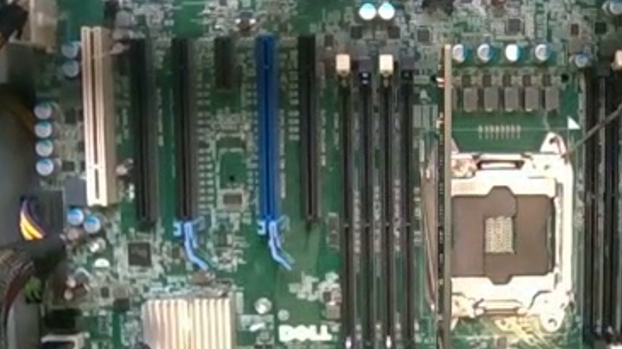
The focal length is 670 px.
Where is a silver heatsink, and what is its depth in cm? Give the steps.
Pixel: (186, 337)
Edges: (143, 337), (234, 337)
Size in pixels = 234 − 143 = 91 px
Physical size ≈ 4.4 cm
Distance from the camera = focal length × physical size ÷ size in pixels = 670 × 4.4 ÷ 91 = 32.4 cm
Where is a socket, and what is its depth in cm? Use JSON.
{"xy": [506, 232], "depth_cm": 34.6}
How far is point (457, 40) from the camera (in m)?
0.341
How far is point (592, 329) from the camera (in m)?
0.349
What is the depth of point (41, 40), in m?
0.319
